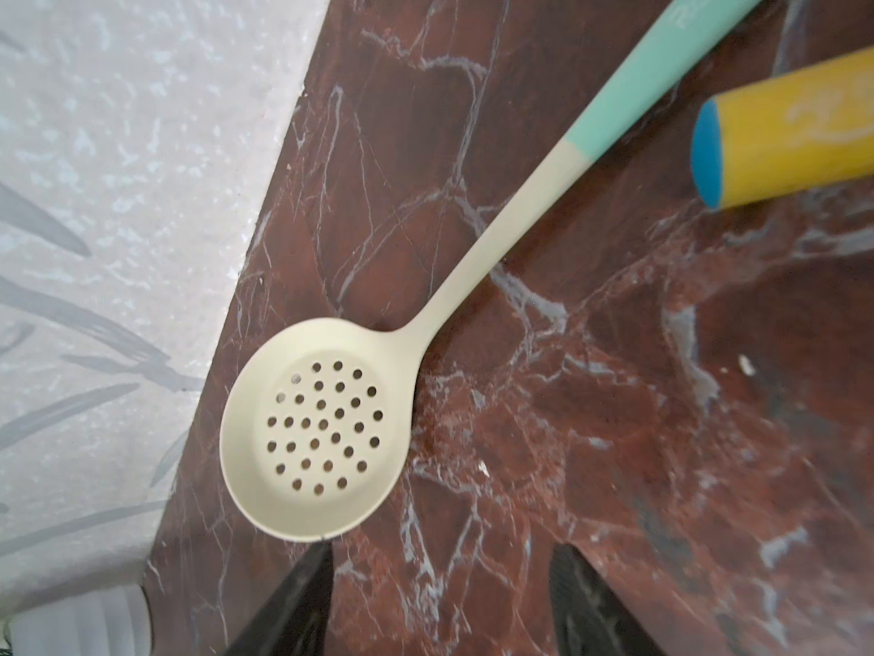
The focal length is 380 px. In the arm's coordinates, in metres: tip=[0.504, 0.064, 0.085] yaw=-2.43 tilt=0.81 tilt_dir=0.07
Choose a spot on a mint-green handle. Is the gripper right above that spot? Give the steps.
Mint-green handle: pixel (693, 24)
Where the gripper would land: (558, 479)
Error right in the picture ≈ 0.045 m
Error up in the picture ≈ 0.136 m
Picture right, in the arm's axes = (cos(yaw), sin(yaw)) = (cos(-2.43), sin(-2.43)) = (-0.757, -0.653)
Picture up, in the arm's axes = (-sin(yaw), cos(yaw)) = (0.653, -0.757)
Move = error right × picture right + error up × picture up = 0.045 × (-0.757, -0.653) + 0.136 × (0.653, -0.757) = (0.055, -0.132) m
New position = tip + move = (0.504, 0.064) + (0.055, -0.132) = (0.559, -0.068) m
Distance to move = √(0.055² + (-0.132)²) = 0.143 m
Lined up (within 0.02 m)? 0.143 ≥ 0.02, so no
